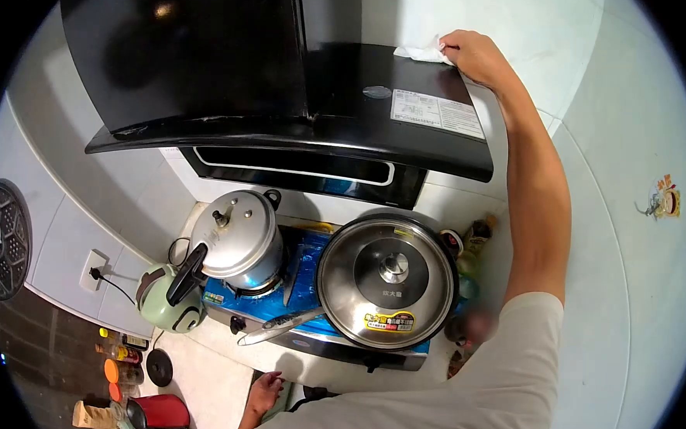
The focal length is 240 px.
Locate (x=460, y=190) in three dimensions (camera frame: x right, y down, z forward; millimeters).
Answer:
(326, -71, 607)

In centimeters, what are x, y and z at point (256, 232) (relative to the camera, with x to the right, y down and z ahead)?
(-19.3, 3.8, 50.8)

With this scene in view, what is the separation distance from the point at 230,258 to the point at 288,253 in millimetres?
254

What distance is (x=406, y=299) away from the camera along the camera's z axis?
0.541m

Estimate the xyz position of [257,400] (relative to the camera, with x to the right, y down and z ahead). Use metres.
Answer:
(-0.202, 0.427, 0.402)

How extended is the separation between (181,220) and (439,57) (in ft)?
3.562

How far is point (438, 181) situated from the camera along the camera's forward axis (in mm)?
599

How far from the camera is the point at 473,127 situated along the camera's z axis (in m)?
0.187

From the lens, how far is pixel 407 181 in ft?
1.813

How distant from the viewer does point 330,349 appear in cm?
57.0

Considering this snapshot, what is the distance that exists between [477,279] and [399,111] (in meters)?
0.674

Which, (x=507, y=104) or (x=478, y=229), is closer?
(x=507, y=104)

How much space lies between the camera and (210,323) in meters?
0.674

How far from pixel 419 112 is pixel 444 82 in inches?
7.88

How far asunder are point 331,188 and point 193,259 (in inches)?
20.29

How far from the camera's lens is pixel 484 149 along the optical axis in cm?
17.0

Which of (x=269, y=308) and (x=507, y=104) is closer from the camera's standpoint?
(x=507, y=104)

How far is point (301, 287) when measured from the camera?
2.139ft

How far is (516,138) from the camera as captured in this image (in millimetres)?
230

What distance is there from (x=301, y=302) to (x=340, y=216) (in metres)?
0.305
